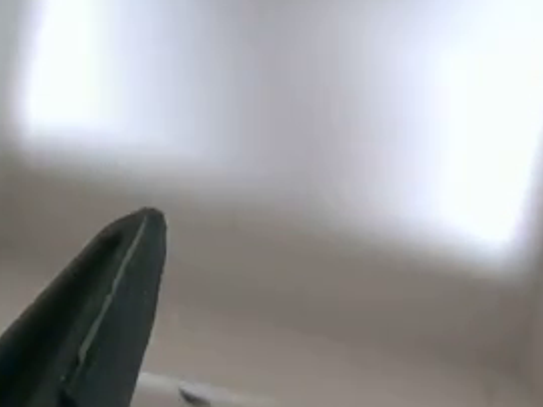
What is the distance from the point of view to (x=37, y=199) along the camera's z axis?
40.8cm

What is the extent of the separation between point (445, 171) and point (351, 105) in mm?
71

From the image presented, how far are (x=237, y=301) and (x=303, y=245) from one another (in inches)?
2.12

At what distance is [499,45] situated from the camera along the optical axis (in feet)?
1.299

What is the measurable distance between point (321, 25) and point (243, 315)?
183 mm

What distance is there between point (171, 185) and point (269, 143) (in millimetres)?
64

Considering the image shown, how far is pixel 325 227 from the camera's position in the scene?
406 mm

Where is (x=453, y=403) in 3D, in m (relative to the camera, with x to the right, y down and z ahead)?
(0.098, 0.108, 0.335)

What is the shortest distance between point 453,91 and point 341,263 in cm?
12.8

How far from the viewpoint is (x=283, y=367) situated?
36.7 cm

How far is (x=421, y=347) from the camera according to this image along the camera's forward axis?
408 millimetres

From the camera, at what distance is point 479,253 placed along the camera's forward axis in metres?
0.402

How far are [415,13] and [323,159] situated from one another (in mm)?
104

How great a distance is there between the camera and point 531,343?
376 millimetres

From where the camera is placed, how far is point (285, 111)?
1.320 ft

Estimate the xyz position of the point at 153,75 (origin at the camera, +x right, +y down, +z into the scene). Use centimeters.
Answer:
(-6.7, -7.4, 40.0)

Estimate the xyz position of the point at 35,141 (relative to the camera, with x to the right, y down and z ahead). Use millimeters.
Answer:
(-134, -35, 404)

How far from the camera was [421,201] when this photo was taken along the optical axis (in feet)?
1.321
